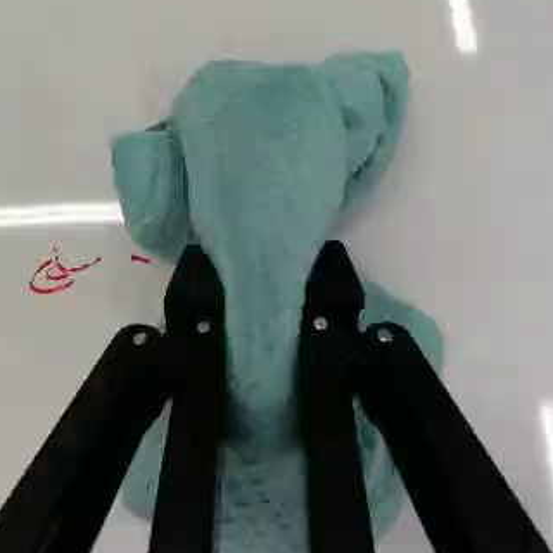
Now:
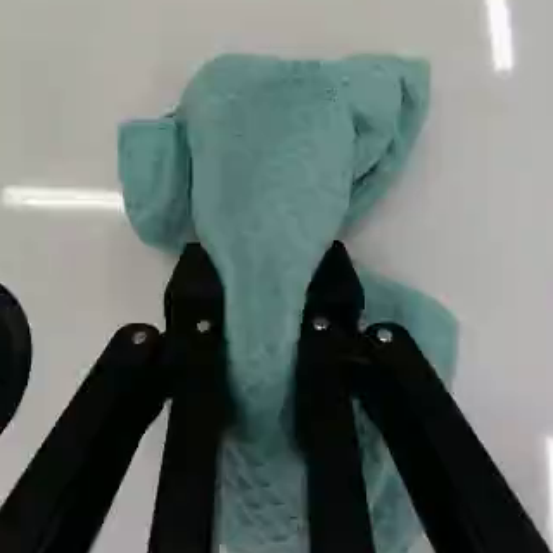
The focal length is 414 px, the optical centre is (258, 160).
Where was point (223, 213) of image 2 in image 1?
moved
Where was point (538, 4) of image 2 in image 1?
out of view
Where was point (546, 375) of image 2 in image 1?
[393, 231]
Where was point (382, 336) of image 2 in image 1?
on the gripper
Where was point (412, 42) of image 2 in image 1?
out of view
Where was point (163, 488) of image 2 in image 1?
on the gripper
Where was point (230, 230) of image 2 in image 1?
moved
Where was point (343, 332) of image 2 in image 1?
on the gripper
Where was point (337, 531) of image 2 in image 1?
on the gripper
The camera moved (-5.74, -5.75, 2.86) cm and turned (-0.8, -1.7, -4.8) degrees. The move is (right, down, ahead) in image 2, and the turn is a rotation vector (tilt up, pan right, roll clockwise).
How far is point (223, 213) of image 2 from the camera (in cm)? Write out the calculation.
Same point in image 1: it moved, so can't triangulate
Depth by eye ≈ 12.6 cm
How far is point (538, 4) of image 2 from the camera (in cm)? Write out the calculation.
Same point in image 1: out of view, so can't triangulate
Depth by eye ≈ 24.3 cm
